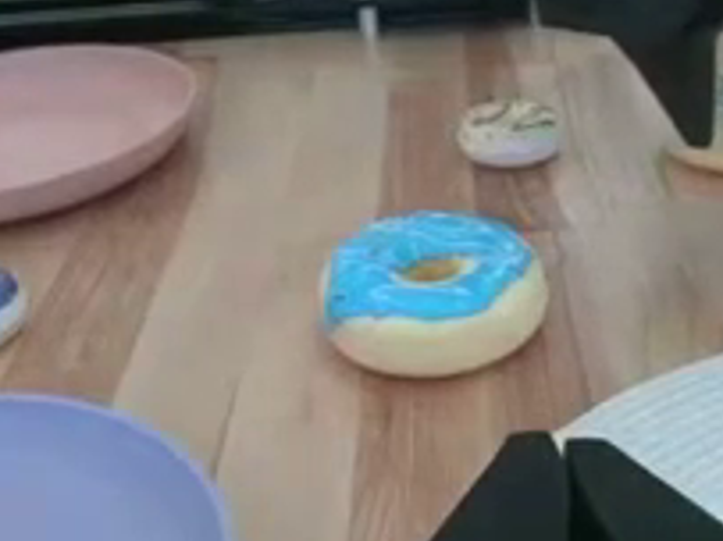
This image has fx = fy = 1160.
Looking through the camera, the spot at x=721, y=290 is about 435 millimetres away.
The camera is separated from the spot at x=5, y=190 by 535 millimetres.
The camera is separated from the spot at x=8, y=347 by 457 millimetres.
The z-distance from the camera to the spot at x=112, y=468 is 359 millimetres.
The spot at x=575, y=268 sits 461 millimetres from the camera.
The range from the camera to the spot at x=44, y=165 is 596 millimetres.
